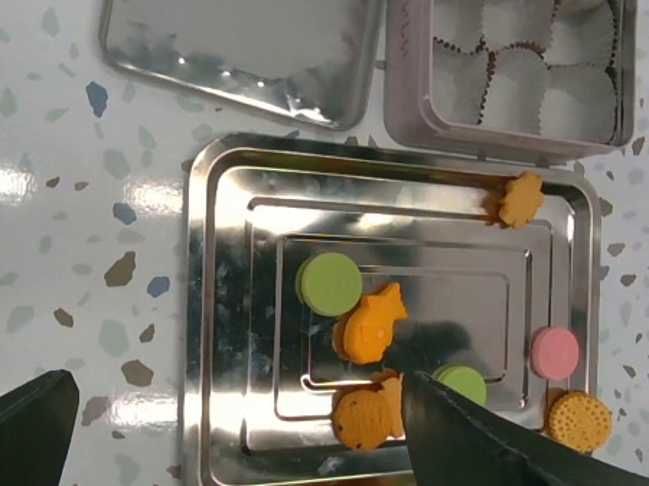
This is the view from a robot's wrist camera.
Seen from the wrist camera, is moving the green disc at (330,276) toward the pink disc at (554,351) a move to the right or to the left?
right
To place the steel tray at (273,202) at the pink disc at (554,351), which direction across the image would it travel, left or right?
right
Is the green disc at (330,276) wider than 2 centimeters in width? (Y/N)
Y
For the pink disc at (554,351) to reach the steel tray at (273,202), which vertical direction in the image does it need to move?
up
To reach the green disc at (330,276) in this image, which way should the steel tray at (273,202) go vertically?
down
